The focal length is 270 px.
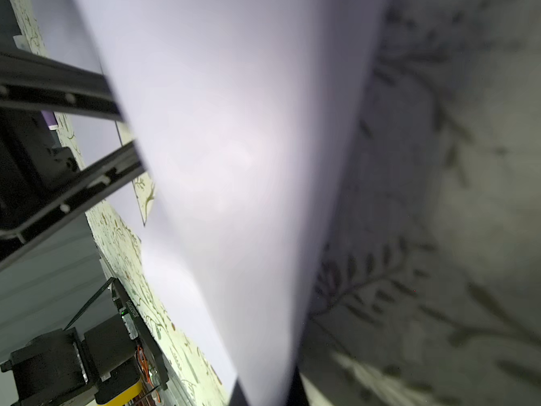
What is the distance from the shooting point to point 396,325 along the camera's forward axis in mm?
62

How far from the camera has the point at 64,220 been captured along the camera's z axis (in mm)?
77

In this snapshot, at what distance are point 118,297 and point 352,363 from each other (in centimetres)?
47.3

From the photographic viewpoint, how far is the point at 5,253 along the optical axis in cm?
7.2

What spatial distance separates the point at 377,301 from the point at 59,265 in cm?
75.6

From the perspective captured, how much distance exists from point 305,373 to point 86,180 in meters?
0.091

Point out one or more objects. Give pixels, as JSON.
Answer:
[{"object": "paper", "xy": [231, 156]}]

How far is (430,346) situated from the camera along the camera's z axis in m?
0.057

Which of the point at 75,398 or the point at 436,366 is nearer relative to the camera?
the point at 436,366

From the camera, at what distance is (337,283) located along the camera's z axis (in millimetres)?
71

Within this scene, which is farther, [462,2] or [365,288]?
[365,288]

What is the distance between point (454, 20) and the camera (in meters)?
0.036

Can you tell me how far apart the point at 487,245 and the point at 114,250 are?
16.44 inches

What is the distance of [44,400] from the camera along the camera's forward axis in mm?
321

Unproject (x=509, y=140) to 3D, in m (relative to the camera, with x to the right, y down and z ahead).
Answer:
(0.033, -0.008, 0.036)

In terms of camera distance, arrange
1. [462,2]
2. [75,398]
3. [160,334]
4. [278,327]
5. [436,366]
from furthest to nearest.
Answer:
[75,398] → [160,334] → [278,327] → [436,366] → [462,2]

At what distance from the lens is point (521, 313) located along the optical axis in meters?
0.043

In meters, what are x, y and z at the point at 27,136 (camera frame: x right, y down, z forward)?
(-0.075, -0.019, 0.083)
